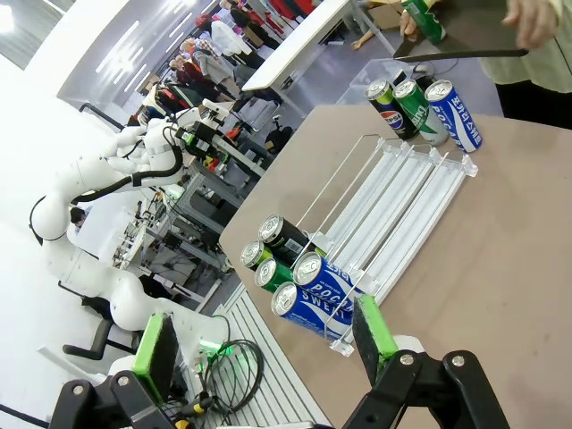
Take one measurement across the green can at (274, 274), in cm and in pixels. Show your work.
Real span ~ 4.7 cm
Edge pixels: (266, 289), (280, 264)
Span in pixels = sqrt((280 - 266)**2 + (289 - 264)**2) = 29 px
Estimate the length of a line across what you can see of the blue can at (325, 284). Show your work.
Real span ~ 5.1 cm
Edge pixels: (318, 296), (337, 267)
Span in pixels = sqrt((337 - 318)**2 + (296 - 267)**2) = 35 px
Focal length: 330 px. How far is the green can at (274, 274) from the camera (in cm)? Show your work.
Depth = focal length * real span / span in pixels = 330 * 4.7 / 29 = 53.5 cm
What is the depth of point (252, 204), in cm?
104.7
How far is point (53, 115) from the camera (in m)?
3.21
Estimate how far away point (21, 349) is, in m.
2.20
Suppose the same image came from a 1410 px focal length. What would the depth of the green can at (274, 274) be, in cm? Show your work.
Depth = focal length * real span / span in pixels = 1410 * 4.7 / 29 = 228.5 cm
